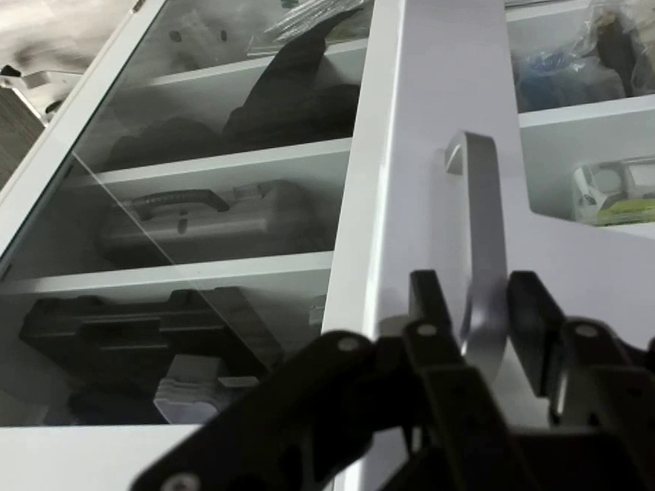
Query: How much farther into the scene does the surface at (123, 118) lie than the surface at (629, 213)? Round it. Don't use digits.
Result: Thirty-five centimetres
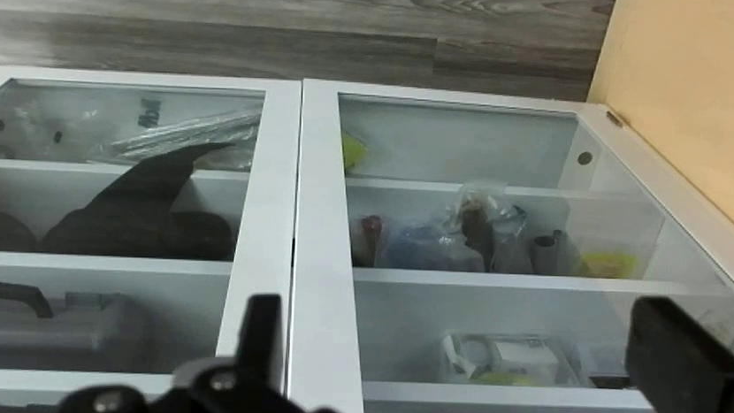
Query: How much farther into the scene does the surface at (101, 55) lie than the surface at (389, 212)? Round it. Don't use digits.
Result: Twenty-nine centimetres
